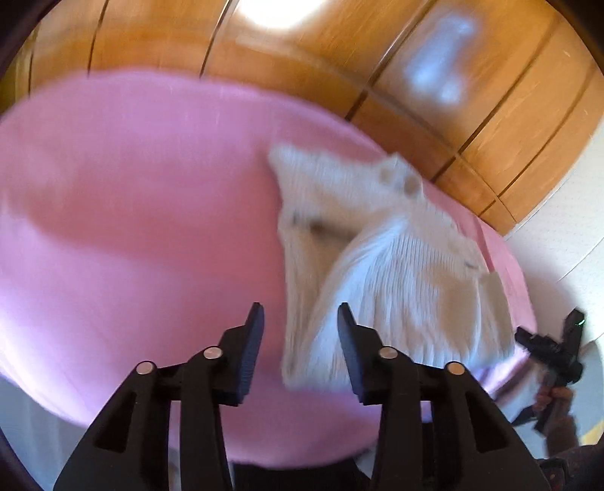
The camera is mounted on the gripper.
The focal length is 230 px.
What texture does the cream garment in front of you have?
It has a ribbed, knitted texture.
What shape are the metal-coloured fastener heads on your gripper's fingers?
Round
Estimate the true distance between the wooden panelled wall at (472,94) and the small cream knitted cardigan at (393,261). [millimeters] Reply in plain English.
The direct distance between the wooden panelled wall at (472,94) and the small cream knitted cardigan at (393,261) works out to 642 millimetres.
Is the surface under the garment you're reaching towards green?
No, it's pink.
